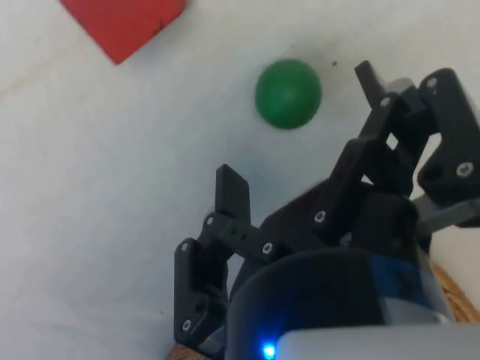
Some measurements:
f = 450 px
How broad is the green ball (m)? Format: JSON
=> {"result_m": 0.041}
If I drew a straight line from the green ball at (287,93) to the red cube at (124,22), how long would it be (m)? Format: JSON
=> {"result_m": 0.100}
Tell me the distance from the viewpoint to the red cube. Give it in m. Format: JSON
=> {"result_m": 0.244}
